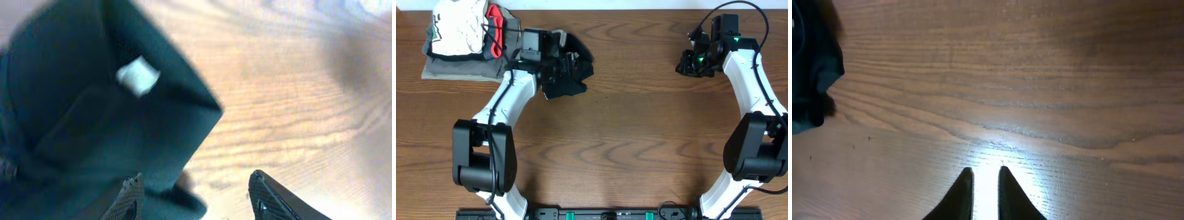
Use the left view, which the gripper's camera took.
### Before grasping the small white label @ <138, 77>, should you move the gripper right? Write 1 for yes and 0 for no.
0

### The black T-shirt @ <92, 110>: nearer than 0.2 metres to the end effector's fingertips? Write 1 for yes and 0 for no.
1

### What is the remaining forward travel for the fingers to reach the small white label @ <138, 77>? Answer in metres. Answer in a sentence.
I'd say 0.125 metres.

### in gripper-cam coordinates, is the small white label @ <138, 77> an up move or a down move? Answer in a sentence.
The gripper should go up.

